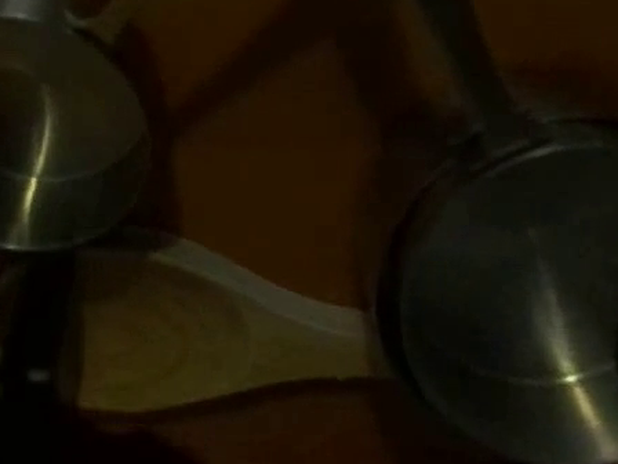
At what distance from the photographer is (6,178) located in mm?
235

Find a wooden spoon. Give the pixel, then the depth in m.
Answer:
(228, 334), 0.281 m

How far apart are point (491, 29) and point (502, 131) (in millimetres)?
45

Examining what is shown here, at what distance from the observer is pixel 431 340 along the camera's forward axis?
9.18 inches

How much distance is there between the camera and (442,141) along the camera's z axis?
236 millimetres

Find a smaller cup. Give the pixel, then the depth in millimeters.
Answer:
(17, 136), 234 millimeters

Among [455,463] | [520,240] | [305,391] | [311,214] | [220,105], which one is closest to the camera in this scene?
[520,240]

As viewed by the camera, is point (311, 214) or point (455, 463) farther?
point (455, 463)

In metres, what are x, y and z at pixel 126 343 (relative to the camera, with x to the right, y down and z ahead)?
(-0.051, 0.031, 0.280)

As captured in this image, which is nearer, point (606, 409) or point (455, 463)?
point (606, 409)

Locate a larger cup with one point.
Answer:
(520,300)

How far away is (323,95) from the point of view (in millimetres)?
253

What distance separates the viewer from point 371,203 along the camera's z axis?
0.268 metres

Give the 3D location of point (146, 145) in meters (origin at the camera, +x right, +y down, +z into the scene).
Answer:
(-0.038, -0.020, 0.233)

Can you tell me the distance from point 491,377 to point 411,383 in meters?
0.018

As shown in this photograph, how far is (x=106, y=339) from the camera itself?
27.8 cm

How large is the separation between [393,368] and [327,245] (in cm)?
5.1

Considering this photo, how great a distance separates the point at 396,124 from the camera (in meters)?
0.260

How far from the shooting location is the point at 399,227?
0.738 ft
